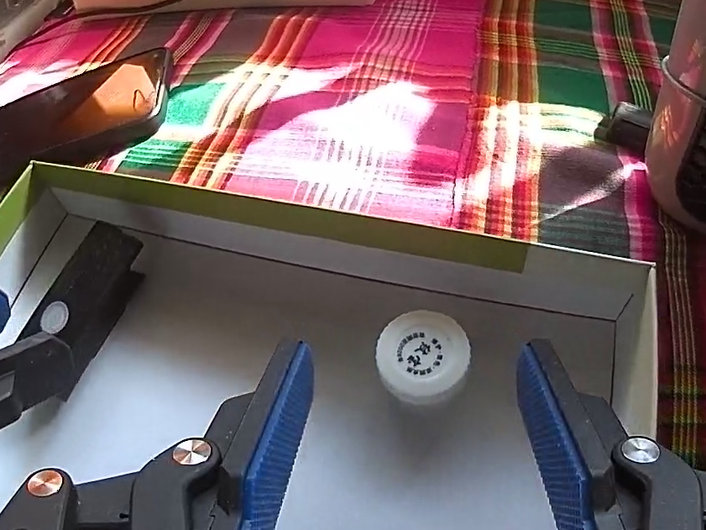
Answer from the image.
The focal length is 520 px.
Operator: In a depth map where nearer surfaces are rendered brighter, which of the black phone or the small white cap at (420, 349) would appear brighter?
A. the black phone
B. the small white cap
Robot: B
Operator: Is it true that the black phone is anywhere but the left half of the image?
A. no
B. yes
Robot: A
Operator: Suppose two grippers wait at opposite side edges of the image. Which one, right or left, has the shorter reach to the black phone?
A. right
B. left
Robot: B
